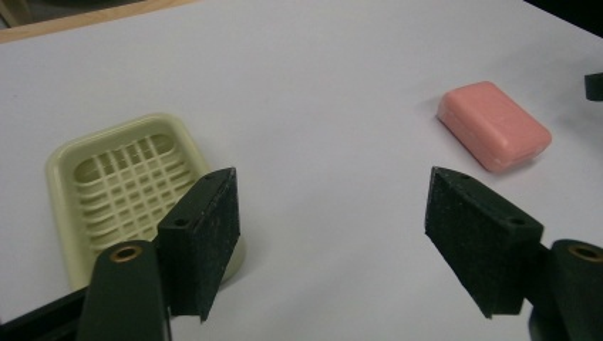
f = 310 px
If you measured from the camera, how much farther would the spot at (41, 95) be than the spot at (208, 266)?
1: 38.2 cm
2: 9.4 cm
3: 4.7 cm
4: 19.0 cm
4
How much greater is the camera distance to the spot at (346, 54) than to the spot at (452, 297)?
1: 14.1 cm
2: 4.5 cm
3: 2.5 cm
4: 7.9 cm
1
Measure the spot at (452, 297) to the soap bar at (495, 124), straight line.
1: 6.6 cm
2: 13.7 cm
2
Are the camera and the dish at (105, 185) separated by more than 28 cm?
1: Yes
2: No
2
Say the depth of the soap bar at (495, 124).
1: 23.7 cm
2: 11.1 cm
1
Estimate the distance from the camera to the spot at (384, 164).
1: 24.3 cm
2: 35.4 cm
1
